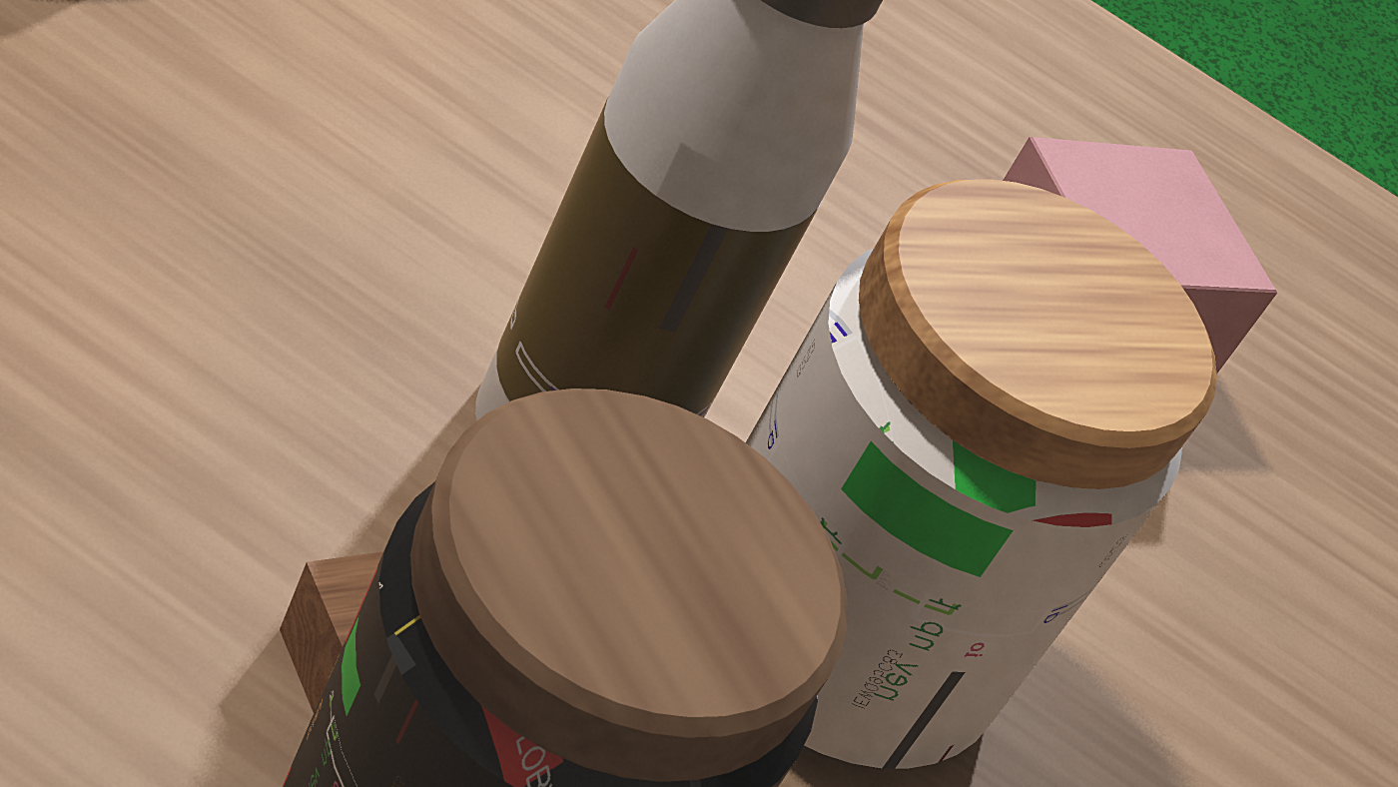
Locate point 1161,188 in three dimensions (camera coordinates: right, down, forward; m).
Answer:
(0.109, -0.048, 0.561)

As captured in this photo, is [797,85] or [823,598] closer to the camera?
[823,598]

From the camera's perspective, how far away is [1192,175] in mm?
570

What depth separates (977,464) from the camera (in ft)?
1.344

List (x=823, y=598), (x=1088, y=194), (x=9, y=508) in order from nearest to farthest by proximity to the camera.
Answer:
(x=823, y=598) → (x=9, y=508) → (x=1088, y=194)

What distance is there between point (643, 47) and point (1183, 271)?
0.166 m

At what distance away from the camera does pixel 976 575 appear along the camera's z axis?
1.383 ft

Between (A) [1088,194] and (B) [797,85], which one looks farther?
(A) [1088,194]

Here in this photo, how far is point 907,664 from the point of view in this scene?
439 mm

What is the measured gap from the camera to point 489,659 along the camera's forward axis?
32.9 centimetres

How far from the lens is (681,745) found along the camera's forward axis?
0.330 meters

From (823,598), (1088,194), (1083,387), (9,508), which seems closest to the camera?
(823,598)

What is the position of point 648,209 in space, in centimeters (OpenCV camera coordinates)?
(-0.9, -3.4, 43.6)

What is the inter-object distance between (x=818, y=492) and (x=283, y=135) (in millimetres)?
173

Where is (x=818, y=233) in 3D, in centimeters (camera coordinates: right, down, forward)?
(2.9, -3.9, 58.1)

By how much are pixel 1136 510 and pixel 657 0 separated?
25.3 centimetres

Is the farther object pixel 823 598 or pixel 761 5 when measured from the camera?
pixel 761 5

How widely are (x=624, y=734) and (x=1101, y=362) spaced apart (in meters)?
0.130

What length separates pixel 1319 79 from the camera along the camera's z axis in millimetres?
2178

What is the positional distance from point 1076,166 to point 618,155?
156 mm

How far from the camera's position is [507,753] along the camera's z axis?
335 millimetres

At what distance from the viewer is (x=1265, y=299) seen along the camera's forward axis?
0.550 meters

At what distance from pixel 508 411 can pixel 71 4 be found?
23.2 centimetres
